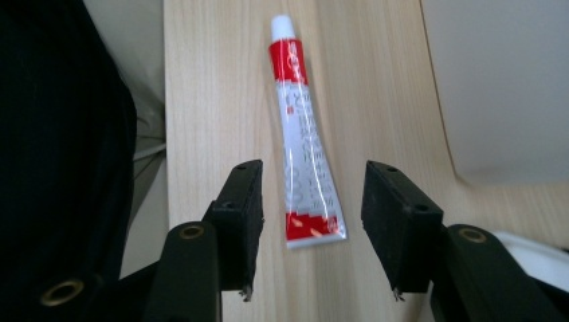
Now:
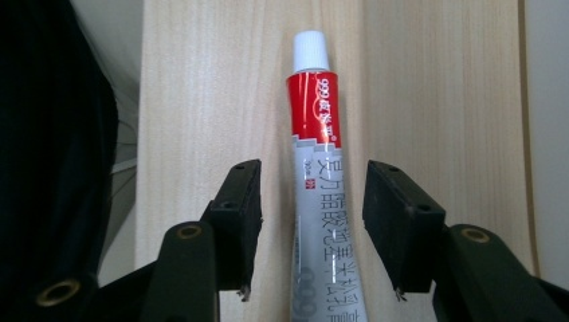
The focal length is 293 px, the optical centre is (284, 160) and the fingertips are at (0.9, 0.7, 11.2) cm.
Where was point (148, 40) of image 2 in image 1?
[169, 37]
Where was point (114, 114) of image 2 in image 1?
[134, 112]
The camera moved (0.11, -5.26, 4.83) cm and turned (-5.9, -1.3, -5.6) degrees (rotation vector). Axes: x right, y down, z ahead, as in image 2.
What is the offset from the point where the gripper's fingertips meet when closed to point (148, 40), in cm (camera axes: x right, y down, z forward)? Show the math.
Match in image 1: (169, 37)
Lens distortion: small
With the camera's turn undone = (169, 37) rotated by (5.9, 1.3, 5.6) degrees = (185, -10)
Parallax in y = -10 - 40 = -50 px
Pixels from centre = -10 - 160 = -170 px
Depth = (focal length · move down - pixels from centre · move ahead) / parallax = (293 · (-5.26) - (-170) · 4.83) / (-50) = (-1541.18 - (-821.1)) / (-50) = -720.08 / (-50) = 14.4 cm
Right of the camera = (x - centre x) · depth / focal length = (148 - 284) · 14.4 / 293 = -6.7 cm
Down from the camera = (y - centre y) · depth / focal length = (40 - 160) · 14.4 / 293 = -5.9 cm
Offset = (right, down, depth) - fingertips = (-6.7, -5.9, 14.4) - (0.9, 0.7, 11.2) = (-7.6, -6.6, 3.2) cm
Between the fingers? no
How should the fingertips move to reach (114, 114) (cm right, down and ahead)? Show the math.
Match in image 1: (134, 112)
Lens distortion: small
With the camera's turn undone = (134, 112) rotated by (5.9, 1.3, 5.6) degrees = (146, 67)
Parallax in y = 67 - 114 = -47 px
Pixels from centre = 67 - 160 = -93 px
Depth = (focal length · move down - pixels from centre · move ahead) / parallax = (293 · (-5.26) - (-93) · 4.83) / (-47) = (-1541.18 - (-449.19)) / (-47) = -1091.99 / (-47) = 23.2 cm
Right of the camera = (x - centre x) · depth / focal length = (114 - 284) · 23.2 / 293 = -13.5 cm
Down from the camera = (y - centre y) · depth / focal length = (114 - 160) · 23.2 / 293 = -3.6 cm
Offset = (right, down, depth) - fingertips = (-13.5, -3.6, 23.2) - (0.9, 0.7, 11.2) = (-14.4, -4.3, 12.0) cm
Between the fingers? no
